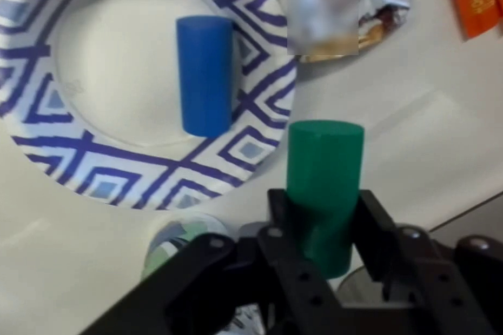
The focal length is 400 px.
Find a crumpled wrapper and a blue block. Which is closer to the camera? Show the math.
Crumpled wrapper: pixel (384, 4), depth ≈ 18.8 cm
Blue block: pixel (204, 78), depth ≈ 20.9 cm
Depths: 18.8 < 20.9
Closer to the camera: crumpled wrapper
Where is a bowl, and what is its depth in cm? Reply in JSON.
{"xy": [130, 176], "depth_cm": 23.6}
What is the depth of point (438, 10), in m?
0.24
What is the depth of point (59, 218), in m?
0.27
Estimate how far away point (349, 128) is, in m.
0.16
